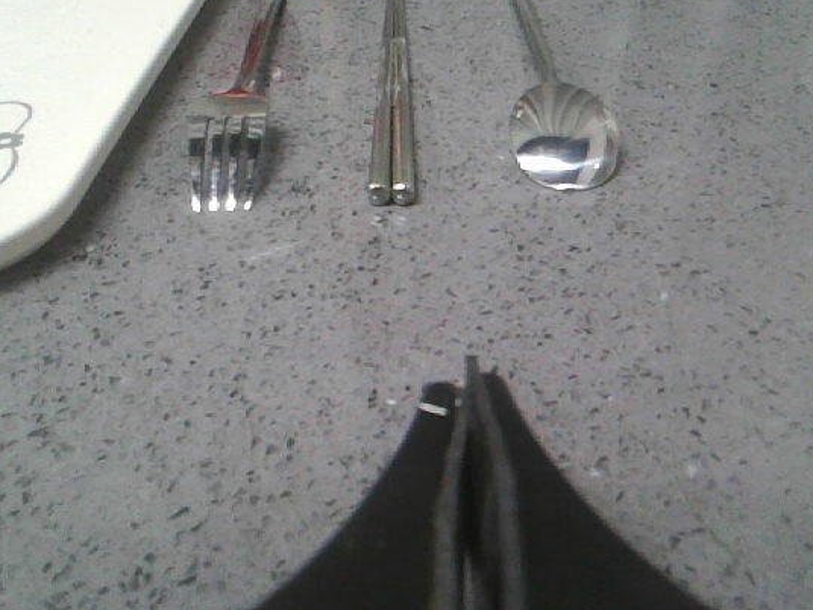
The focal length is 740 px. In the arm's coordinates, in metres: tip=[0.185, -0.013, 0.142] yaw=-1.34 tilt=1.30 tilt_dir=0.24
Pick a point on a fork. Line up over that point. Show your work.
Fork: at (228, 122)
Where the gripper would land: (479, 566)
Error right in the picture ≈ -0.076 m
Error up in the picture ≈ 0.139 m
Picture right, in the arm's axes = (cos(yaw), sin(yaw)) = (cos(-1.34), sin(-1.34)) = (0.229, -0.973)
Picture up, in the arm's axes = (-sin(yaw), cos(yaw)) = (0.973, 0.229)
Move = error right · picture right + error up · picture up = -0.076 · (0.229, -0.973) + 0.139 · (0.973, 0.229) = (0.118, 0.106) m
New position = tip + move = (0.185, -0.013) + (0.118, 0.106) = (0.303, 0.093) m
Distance to move = √(0.118² + 0.106²) = 0.159 m
Already lined up (within 0.02 m)? 0.159 ≥ 0.02, so no
